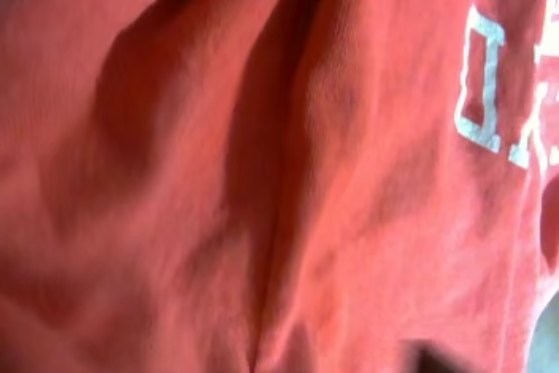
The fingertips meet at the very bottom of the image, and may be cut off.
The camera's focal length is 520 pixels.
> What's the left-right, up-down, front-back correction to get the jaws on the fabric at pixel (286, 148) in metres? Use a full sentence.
Move the gripper 0.014 metres right, 0.026 metres up and 0.045 metres forward.
